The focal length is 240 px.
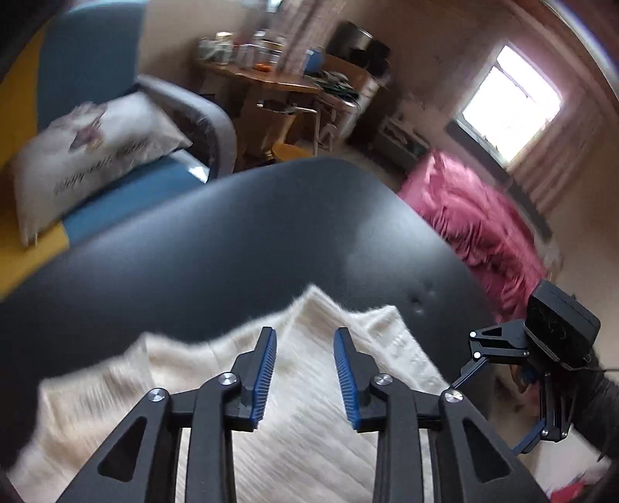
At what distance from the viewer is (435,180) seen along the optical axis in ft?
3.08

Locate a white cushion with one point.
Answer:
(97,155)

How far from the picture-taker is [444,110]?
1.75 metres

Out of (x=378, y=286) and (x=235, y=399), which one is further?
(x=378, y=286)

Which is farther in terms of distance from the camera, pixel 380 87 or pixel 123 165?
pixel 380 87

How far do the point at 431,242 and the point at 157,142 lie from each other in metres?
0.70

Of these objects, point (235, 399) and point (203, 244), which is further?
point (203, 244)

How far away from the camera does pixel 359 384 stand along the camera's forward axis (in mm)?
78

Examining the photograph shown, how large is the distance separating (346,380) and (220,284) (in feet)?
0.51

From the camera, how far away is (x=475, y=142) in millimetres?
1763

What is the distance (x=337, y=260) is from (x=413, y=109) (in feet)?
8.37

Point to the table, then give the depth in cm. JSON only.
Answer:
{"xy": [194, 271], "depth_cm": 20.3}

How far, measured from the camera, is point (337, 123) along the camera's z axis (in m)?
1.53

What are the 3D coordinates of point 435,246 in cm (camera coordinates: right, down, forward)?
(26.5, -4.7, 42.8)

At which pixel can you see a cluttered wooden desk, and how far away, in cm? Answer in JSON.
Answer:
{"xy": [271, 77], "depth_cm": 76.9}

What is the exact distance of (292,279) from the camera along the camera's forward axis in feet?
0.80

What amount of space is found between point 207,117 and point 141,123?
20.5 centimetres

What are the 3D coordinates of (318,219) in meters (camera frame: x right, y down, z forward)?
(0.018, -0.068, 0.318)

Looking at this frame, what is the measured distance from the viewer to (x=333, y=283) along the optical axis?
26.2cm

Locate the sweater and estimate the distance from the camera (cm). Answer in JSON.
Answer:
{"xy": [310, 445], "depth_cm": 13.7}

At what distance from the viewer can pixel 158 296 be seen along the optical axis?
0.573 ft
